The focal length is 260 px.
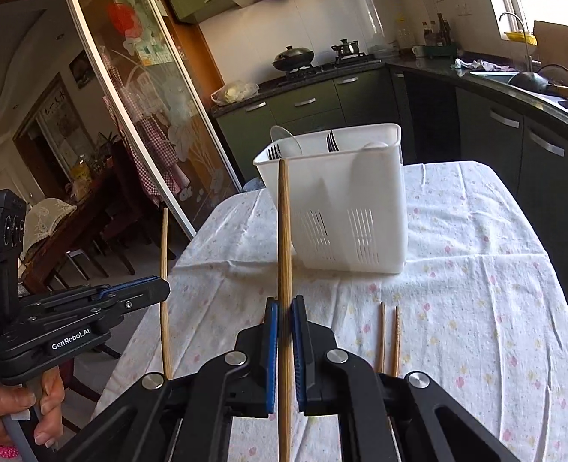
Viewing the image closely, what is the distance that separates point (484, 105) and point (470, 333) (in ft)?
2.546

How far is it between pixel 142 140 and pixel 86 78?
6.884 ft

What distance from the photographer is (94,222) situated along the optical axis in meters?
2.060

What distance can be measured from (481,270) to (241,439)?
309 millimetres

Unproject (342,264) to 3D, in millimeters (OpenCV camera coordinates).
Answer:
(70, 40, 311)

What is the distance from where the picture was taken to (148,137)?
1.102 meters

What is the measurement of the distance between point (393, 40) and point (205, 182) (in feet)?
6.387

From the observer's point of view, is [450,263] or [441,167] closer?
[450,263]

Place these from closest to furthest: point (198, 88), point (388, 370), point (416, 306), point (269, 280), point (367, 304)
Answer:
point (388, 370), point (416, 306), point (367, 304), point (269, 280), point (198, 88)

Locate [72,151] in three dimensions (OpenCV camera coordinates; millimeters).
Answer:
(-2763, -1087, 2537)

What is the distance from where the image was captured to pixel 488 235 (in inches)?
10.49

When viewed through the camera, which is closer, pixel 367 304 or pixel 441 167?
pixel 367 304

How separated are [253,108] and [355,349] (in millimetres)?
1770

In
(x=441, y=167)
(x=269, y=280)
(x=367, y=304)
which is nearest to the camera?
(x=367, y=304)

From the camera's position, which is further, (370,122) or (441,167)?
(370,122)

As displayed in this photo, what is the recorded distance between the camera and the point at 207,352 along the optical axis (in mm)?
288

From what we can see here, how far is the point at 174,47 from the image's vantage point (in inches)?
53.13

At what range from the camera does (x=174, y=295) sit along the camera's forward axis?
397mm

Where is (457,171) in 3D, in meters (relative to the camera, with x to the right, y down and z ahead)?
(0.312, -0.111, 0.395)

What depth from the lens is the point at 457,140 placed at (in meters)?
0.887

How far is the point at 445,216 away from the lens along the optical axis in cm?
32.4

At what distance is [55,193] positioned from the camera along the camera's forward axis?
284.9cm

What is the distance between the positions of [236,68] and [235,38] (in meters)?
0.288
